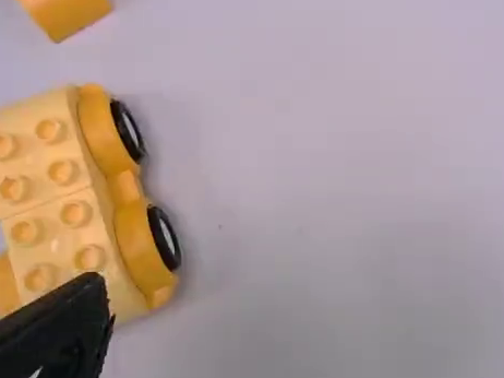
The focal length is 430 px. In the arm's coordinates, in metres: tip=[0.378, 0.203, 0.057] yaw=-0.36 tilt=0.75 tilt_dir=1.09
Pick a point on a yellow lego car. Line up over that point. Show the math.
Yellow lego car: at (51, 160)
Where the gripper would land: (290, 279)
Error right in the image ≈ -0.087 m
Error up in the image ≈ 0.042 m
Image right, in the arm's axes = (cos(yaw), sin(yaw)) = (cos(-0.36), sin(-0.36)) = (0.936, -0.352)
Image up, in the arm's axes = (-sin(yaw), cos(yaw)) = (0.352, 0.936)
Move = error right × image right + error up × image up = -0.087 × (0.936, -0.352) + 0.042 × (0.352, 0.936) = (-0.067, 0.070) m
Goal = tip + move = (0.378, 0.203) + (-0.067, 0.070) = (0.311, 0.273) m
Length of the move = √((-0.067)² + 0.070²) = 0.097 m
Already lined up (within 0.02 m)? 0.097 ≥ 0.02, so no
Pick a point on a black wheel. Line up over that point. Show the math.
Black wheel: at (160, 227)
Where the gripper would land: (290, 279)
Error right in the image ≈ -0.051 m
Error up in the image ≈ 0.020 m
Image right, in the arm's axes = (cos(yaw), sin(yaw)) = (cos(-0.36), sin(-0.36)) = (0.936, -0.352)
Image up, in the arm's axes = (-sin(yaw), cos(yaw)) = (0.352, 0.936)
Move = error right × image right + error up × image up = -0.051 × (0.936, -0.352) + 0.020 × (0.352, 0.936) = (-0.041, 0.037) m
Goal = tip + move = (0.378, 0.203) + (-0.041, 0.037) = (0.337, 0.240) m
Length of the move = √((-0.041)² + 0.037²) = 0.055 m
Already lined up (within 0.02 m)? 0.055 ≥ 0.02, so no
